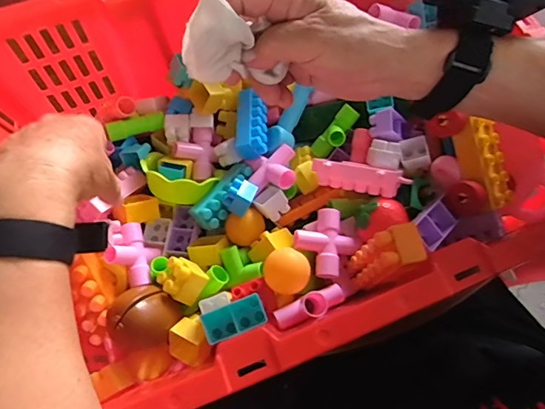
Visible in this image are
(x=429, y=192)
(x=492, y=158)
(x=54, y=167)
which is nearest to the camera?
(x=54, y=167)

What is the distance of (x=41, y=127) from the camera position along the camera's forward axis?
0.310 metres

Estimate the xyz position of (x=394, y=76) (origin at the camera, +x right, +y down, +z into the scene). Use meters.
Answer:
(0.080, -0.084, 0.291)

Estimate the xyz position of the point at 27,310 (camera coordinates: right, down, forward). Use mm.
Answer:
(-129, 56, 232)

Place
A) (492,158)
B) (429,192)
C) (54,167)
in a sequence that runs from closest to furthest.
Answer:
(54,167)
(492,158)
(429,192)

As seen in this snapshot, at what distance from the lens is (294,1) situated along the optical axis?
277 millimetres

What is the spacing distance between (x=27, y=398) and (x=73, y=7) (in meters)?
0.316

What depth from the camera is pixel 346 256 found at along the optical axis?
0.382 meters

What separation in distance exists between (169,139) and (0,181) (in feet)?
0.634

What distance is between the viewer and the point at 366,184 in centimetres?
37.8

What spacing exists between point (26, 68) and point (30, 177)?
0.206m

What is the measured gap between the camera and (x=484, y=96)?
0.974 feet

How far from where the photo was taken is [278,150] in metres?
0.425

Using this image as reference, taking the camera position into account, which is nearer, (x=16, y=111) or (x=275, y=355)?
(x=275, y=355)

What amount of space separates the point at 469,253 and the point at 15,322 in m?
0.276

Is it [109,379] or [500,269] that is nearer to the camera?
[500,269]

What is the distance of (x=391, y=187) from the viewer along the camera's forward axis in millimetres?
370

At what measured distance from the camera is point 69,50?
414 millimetres

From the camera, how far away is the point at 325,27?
0.887 feet

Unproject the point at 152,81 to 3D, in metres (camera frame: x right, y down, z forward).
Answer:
(-0.126, -0.129, 0.468)

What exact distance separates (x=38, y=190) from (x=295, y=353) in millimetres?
182

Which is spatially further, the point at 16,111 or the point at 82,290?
the point at 16,111

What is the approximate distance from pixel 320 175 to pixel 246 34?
15.1cm
